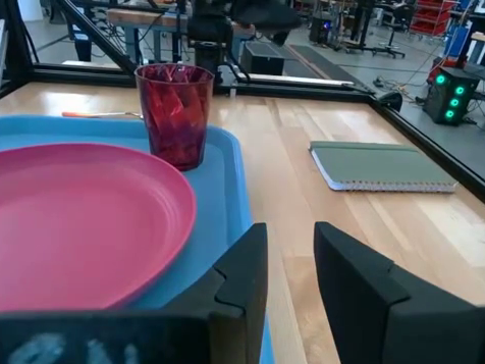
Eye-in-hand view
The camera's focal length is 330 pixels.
**Question:** Tell me the sideways distance I'd have to cover to line up with the plate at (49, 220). Give it in centimeters.
**Answer:** left by 20.7

**Question:** Distance, please: fingertips to the cup. Give it in centimeters. Leave out the unit.
**Answer:** 29.6

**Question:** Tell me the along-axis distance from the gripper's tips to the plate. Give it in centimeters. Leave out the unit.
**Answer:** 17.5

